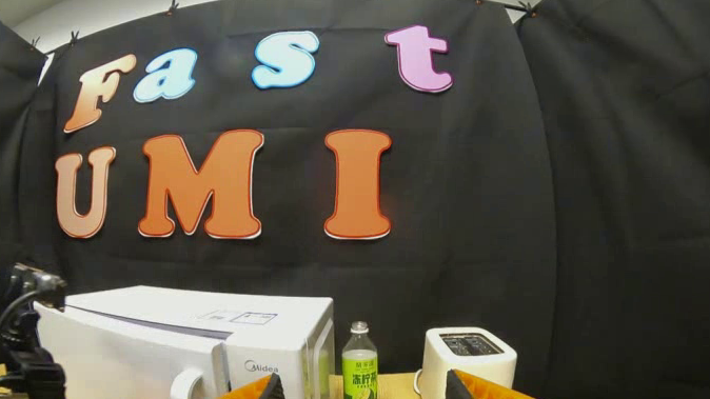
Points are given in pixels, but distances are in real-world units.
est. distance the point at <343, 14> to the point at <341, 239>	797 mm
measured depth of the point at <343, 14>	920 mm
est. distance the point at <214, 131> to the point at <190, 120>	91 mm
